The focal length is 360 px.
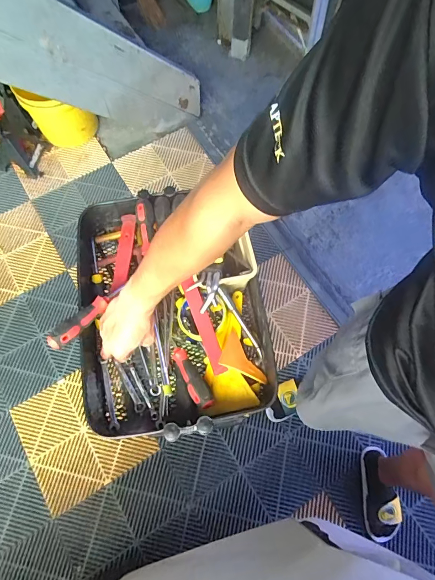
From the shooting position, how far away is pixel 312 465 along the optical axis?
1199 mm

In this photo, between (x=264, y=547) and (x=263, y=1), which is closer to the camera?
(x=264, y=547)

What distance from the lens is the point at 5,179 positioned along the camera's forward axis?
154.2cm

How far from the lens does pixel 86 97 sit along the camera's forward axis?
1.28 meters

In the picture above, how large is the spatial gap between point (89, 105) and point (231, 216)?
122.9 cm

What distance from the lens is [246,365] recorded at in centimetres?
60.0

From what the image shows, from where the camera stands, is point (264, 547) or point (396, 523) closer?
point (264, 547)

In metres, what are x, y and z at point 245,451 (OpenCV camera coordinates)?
(0.094, 0.545, 1.211)

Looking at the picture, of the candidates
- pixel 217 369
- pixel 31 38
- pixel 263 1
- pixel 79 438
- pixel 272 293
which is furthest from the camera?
pixel 263 1

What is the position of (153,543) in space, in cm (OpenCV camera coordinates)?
(-19.5, 77.2, 109.3)

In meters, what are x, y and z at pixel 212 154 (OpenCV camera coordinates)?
(-0.021, -0.612, 1.630)

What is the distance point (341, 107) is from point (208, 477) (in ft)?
3.94

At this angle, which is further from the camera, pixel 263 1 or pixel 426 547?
pixel 263 1

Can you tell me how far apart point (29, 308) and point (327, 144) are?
4.495ft

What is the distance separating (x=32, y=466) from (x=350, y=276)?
4.383 feet

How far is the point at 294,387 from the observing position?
1.24 metres

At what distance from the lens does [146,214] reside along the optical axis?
2.095ft

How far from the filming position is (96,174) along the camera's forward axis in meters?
1.56

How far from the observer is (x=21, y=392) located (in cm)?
125.0

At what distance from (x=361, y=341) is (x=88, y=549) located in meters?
1.08

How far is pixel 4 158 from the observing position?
1.51 m

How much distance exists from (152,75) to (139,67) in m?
0.07

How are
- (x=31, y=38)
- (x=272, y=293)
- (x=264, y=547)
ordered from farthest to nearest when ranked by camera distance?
(x=272, y=293), (x=31, y=38), (x=264, y=547)
